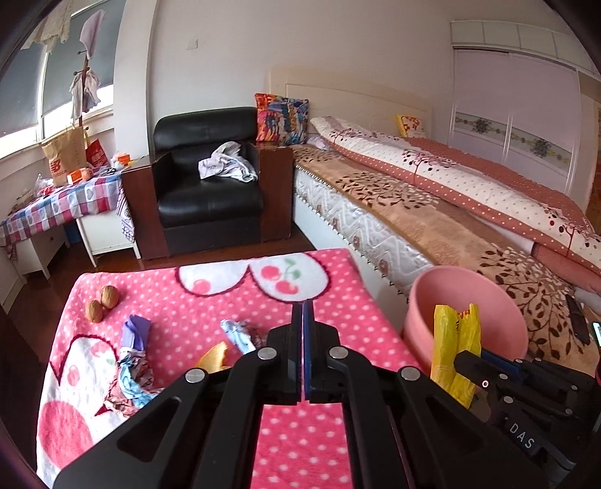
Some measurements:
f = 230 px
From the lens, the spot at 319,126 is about 1351 millimetres away.
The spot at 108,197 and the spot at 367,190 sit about 1227 millimetres from each other.
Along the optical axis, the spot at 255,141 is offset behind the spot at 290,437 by 1208 millimetres.
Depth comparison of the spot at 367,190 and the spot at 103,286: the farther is the spot at 367,190.
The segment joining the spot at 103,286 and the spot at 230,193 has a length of 901 millimetres.
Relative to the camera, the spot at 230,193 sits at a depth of 1113 millimetres.
